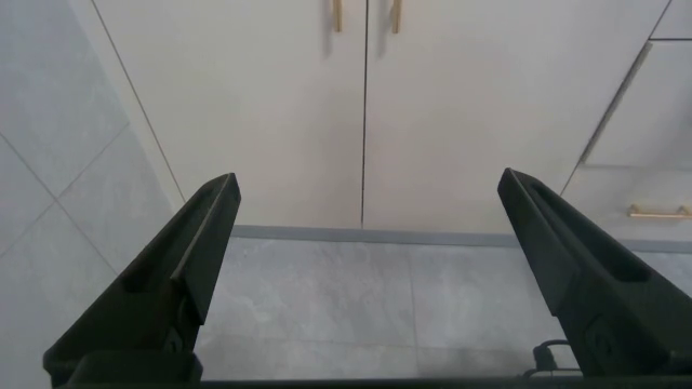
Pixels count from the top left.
Question: How far is the surface at (63, 179) located from the surface at (98, 266)?
A) 17.3 centimetres
B) 29.5 centimetres
C) 50.2 centimetres
Answer: A

Question: I'm wondering how far the surface at (101, 29) is from the surface at (498, 101).
A) 65.3 centimetres
B) 36.9 centimetres
C) 115.4 centimetres
Answer: A

Question: distance from camera to the surface at (498, 101)?
A) 86.1 centimetres
B) 40.3 centimetres
C) 58.9 centimetres
D) 27.6 centimetres
Answer: C

Question: How far off is the surface at (63, 179) from whoever took this picture?
A) 54.5 centimetres
B) 34.9 centimetres
Answer: A

Question: Not the pixel distance, the real one: how far is the surface at (212, 42) from the surface at (324, 240)?
A) 120.7 centimetres
B) 58.0 centimetres
Answer: B

Question: How far is the surface at (212, 42) from me, looking through this camera?
A) 35.5 centimetres
B) 55.4 centimetres
Answer: B

